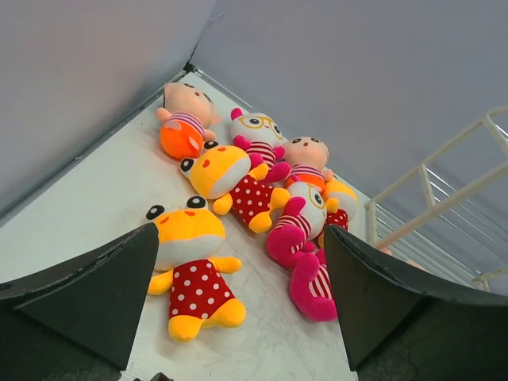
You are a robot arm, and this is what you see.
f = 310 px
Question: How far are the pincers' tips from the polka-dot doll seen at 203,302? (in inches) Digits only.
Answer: 11.5

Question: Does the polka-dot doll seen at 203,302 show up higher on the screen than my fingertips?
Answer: no

